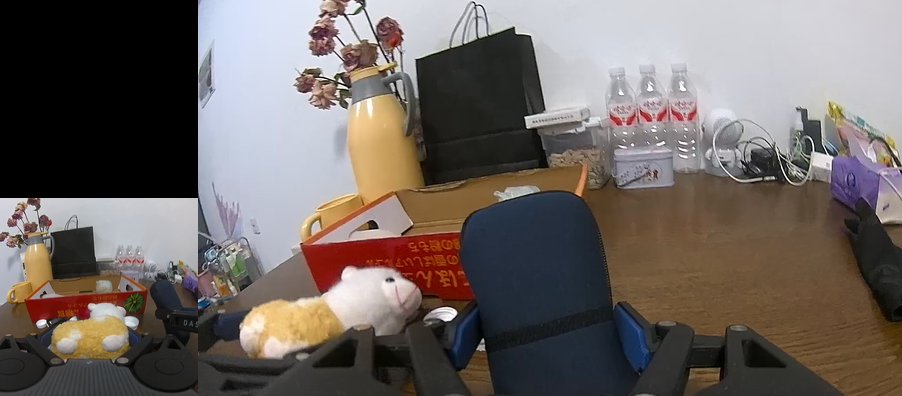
Between the yellow jug at (x=37, y=266) and the black paper bag at (x=74, y=253), the lens is nearest to the yellow jug.
The real-world distance between the yellow jug at (x=37, y=266) and the black paper bag at (x=74, y=253) is approximately 0.220 metres.
From the camera's viewpoint, the farther of the point at (x=82, y=269) and the point at (x=61, y=304) is the point at (x=82, y=269).
The estimated depth of the red cardboard box at (x=75, y=304) from the camera is 0.270 metres.
The point at (x=84, y=308) has a depth from the camera of 0.277 metres.
From the lens, the point at (x=75, y=272) is about 0.618 metres away.
The actual distance between the point at (x=75, y=272) and the red cardboard box at (x=75, y=304) is close to 0.389 metres.
